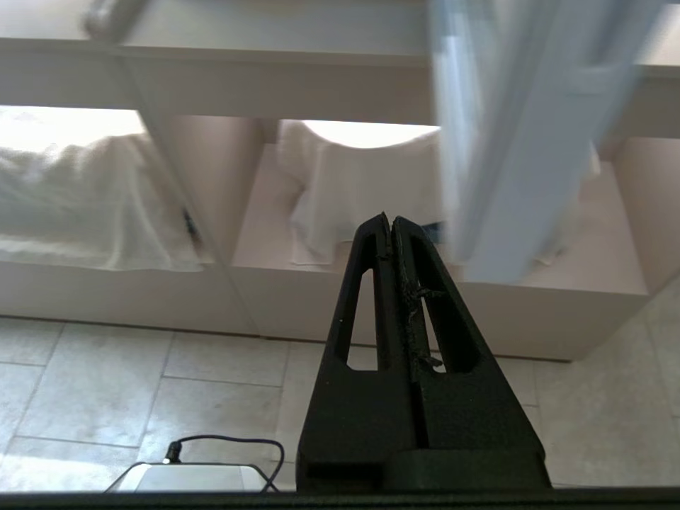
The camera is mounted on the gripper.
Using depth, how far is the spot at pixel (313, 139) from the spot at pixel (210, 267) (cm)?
34.7
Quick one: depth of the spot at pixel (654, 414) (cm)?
112.5
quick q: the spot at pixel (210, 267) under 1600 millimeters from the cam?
yes
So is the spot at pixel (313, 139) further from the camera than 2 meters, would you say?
no
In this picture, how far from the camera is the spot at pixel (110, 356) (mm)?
1261
